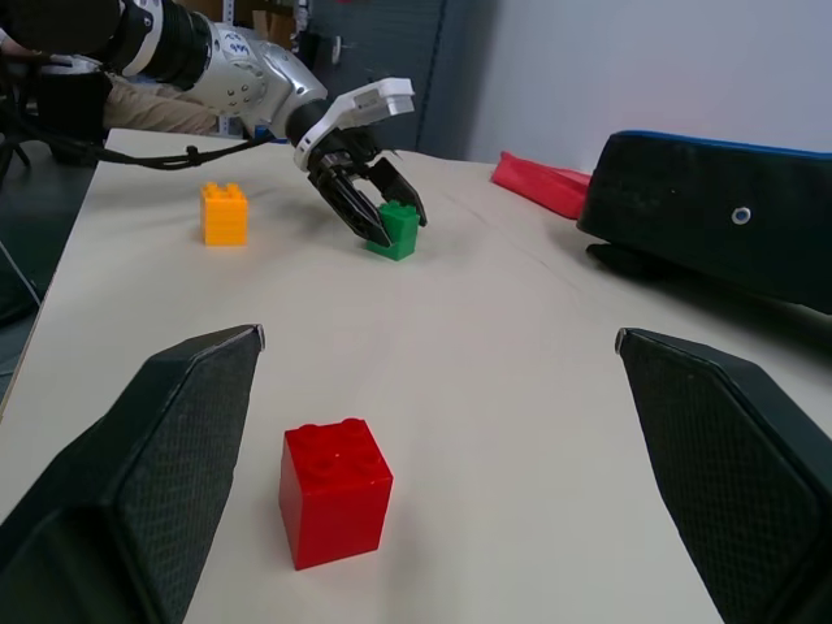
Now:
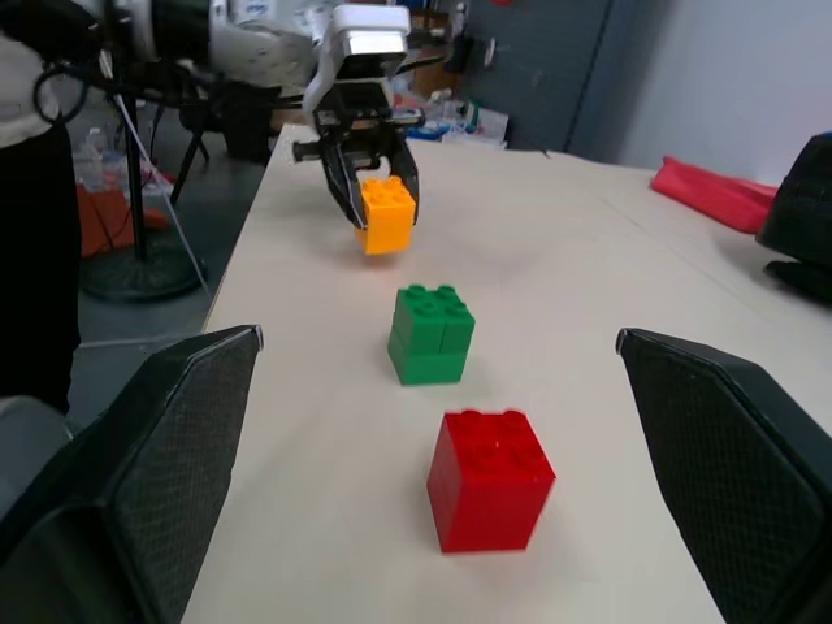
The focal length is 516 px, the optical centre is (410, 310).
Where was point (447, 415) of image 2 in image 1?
[287, 432]
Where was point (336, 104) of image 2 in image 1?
moved
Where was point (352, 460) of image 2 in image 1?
hidden
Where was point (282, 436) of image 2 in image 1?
hidden
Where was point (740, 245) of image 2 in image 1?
[565, 231]
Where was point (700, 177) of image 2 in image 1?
[530, 170]
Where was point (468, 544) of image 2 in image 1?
[320, 555]
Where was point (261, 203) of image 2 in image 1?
[86, 221]
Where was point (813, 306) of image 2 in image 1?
[624, 281]
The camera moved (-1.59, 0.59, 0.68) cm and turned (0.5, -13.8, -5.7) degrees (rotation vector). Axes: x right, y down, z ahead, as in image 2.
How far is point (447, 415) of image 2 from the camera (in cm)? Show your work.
Same point in image 1: (287, 432)
Lens distortion: small
Without the rotation = (287, 432) rotated by (-0.5, 13.8, 5.7) degrees = (402, 427)
Disparity in x = 402 - 447 = -45 px
Pixels from centre = 402 - 410 = -8 px
Depth = (focal length * move right - pixels from centre * move ahead) / disparity = (516 * (-1.59) - (-8) * 0.68) / (-45) = (-820.44 - (-5.44)) / (-45) = -815 / (-45) = 18.1 cm
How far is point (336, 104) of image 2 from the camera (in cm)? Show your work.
Same point in image 1: it moved, so can't triangulate
Depth ~ 32.8 cm
